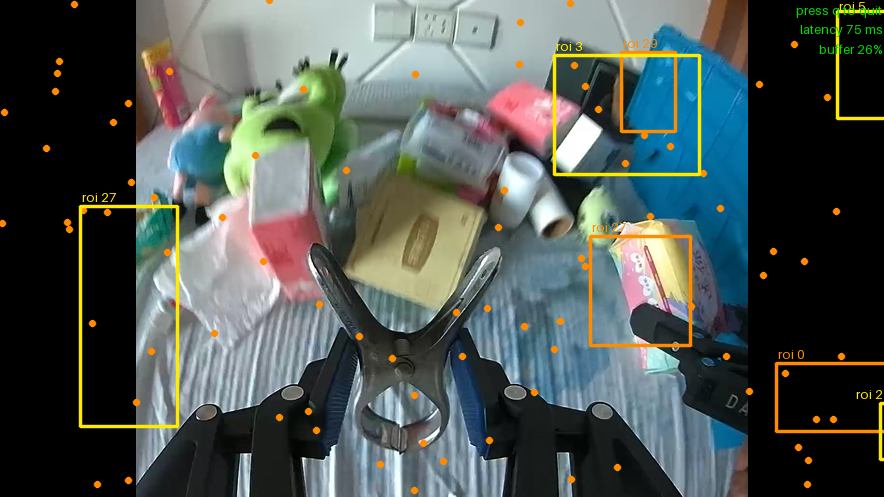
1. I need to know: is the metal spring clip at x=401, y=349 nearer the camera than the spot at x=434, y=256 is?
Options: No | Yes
Yes
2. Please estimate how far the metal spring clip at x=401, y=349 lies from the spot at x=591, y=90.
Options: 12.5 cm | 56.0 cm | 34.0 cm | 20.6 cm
56.0 cm
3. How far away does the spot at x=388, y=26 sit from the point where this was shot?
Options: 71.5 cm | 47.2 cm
47.2 cm
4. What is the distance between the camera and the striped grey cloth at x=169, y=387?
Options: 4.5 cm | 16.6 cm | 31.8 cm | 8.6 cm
16.6 cm
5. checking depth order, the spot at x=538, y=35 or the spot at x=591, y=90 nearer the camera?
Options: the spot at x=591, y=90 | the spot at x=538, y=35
the spot at x=591, y=90
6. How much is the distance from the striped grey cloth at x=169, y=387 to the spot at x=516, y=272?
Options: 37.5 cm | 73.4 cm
37.5 cm
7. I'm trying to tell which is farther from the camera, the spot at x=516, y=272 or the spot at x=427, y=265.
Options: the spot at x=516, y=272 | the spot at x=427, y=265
the spot at x=516, y=272
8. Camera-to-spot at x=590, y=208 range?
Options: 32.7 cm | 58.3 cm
32.7 cm
